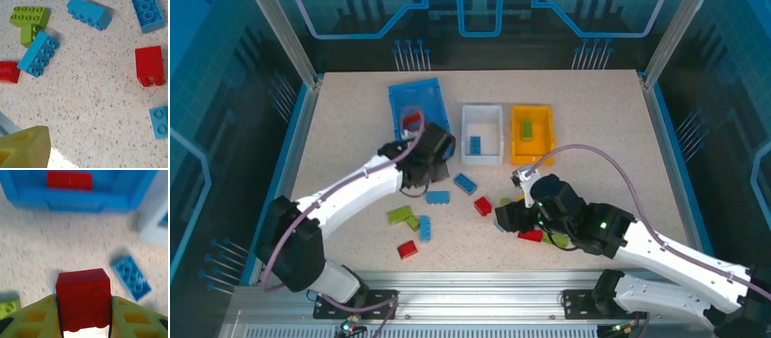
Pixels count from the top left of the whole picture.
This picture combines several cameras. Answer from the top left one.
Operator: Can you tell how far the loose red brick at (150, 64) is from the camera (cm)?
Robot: Close to 26.2 centimetres.
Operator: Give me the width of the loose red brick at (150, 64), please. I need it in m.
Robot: Just about 0.032 metres.
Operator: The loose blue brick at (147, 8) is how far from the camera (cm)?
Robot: Estimated at 30.2 centimetres.
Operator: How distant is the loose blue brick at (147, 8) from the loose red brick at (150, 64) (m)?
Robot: 0.084 metres
